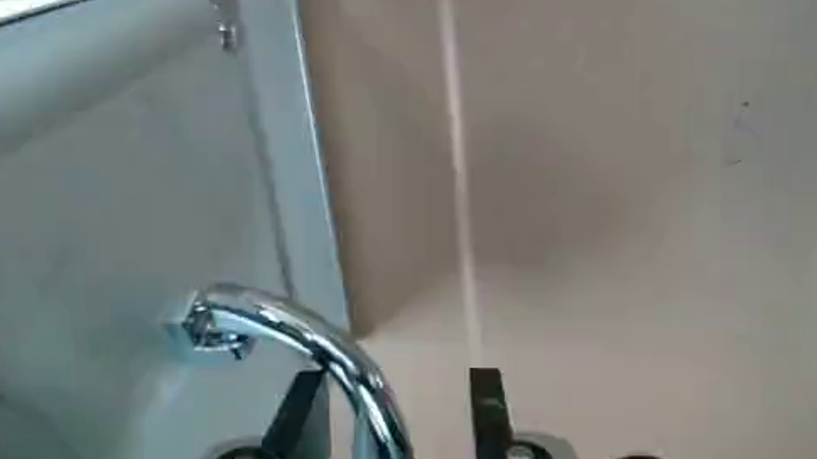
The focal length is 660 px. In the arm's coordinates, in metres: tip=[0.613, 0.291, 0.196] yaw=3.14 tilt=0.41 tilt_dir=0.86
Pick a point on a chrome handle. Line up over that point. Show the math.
Chrome handle: at (350, 373)
Spot straight below the gripper: (527, 126)
Offset right in the picture ~ -0.012 m
Offset up in the picture ~ 0.006 m, after correcting for the viewing angle (in raw pixels, the point is below the landing spot)
Picture right, in the arm's axes = (cos(yaw), sin(yaw)) = (cos(3.14), sin(3.14)) = (-1.000, 0.002)
Picture up, in the arm's axes = (-sin(yaw), cos(yaw)) = (-0.002, -1.000)
Move = offset right * picture right + offset up * picture up = -0.012 * (-1.000, 0.002) + 0.006 * (-0.002, -1.000) = (0.012, -0.006) m
New position = tip + move = (0.613, 0.291) + (0.012, -0.006) = (0.625, 0.285) m
Distance to move = sqrt(0.012**2 + (-0.006)**2) = 0.013 m
Lined up before moving (within 0.02 m)? 0.013 < 0.02, so yes
